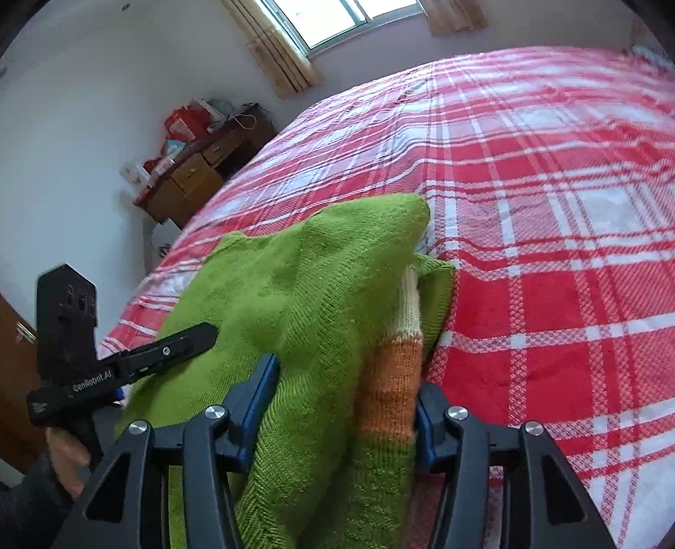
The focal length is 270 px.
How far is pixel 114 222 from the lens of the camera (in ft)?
4.750

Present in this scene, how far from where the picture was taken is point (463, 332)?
0.111 metres

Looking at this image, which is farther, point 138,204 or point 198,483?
point 138,204

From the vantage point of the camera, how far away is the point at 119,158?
1.447 metres

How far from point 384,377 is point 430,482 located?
4.8cm

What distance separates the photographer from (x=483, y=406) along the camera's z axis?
8.8 centimetres

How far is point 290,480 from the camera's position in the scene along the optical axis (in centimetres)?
6.3

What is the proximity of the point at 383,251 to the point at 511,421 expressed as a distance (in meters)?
0.085

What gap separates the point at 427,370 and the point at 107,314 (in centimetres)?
206.0

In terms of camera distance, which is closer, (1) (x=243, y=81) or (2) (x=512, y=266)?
(2) (x=512, y=266)

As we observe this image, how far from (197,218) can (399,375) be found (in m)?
0.616

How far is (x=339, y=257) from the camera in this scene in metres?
0.109

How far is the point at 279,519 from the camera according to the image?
0.056m

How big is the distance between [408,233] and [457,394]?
70 millimetres

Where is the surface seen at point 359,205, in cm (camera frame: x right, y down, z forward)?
(1.1, -3.6, 13.8)

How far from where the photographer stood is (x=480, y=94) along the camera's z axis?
0.315 metres

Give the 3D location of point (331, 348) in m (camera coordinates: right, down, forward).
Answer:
(-0.002, 0.024, 0.085)

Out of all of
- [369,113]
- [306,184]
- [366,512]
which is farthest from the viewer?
[369,113]

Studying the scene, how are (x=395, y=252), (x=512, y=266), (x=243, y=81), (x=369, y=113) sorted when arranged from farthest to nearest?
(x=243, y=81), (x=369, y=113), (x=512, y=266), (x=395, y=252)

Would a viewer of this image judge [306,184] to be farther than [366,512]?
Yes

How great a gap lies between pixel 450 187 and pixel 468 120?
0.536 ft

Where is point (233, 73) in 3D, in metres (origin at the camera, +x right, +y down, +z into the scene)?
(-0.877, -1.743, 1.749)

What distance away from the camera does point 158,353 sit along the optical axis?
0.138 m
